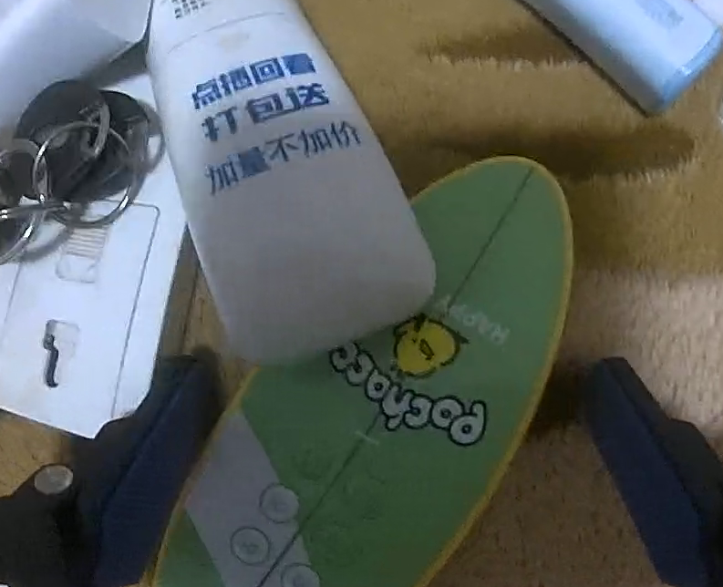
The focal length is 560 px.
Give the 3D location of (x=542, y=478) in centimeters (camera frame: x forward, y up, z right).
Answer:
(11.0, -4.0, 3.7)

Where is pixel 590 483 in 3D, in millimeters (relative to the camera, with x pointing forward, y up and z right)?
(109, -42, 48)

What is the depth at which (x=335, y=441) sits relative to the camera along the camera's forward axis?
110 mm

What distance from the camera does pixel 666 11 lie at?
10.4 cm

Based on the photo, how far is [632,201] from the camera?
121 millimetres

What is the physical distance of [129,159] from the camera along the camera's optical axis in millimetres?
113

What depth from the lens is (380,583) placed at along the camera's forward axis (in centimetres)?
10.2

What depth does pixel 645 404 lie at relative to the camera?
9.0cm

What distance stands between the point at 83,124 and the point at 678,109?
0.145 m

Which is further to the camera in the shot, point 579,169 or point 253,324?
point 579,169

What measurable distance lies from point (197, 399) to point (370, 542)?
4.4 cm

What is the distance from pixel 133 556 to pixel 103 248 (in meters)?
0.067

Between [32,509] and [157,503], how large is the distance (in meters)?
0.025

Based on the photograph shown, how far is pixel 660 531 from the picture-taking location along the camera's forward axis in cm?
7.6

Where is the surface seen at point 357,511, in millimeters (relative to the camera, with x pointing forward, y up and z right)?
(106, -44, -1)

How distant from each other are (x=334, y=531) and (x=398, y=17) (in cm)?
12.5

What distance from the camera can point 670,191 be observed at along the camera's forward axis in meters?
0.120

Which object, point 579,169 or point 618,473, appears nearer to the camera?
point 618,473

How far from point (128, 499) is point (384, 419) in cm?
5.2

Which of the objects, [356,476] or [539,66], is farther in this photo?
[539,66]

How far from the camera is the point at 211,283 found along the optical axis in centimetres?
9.8
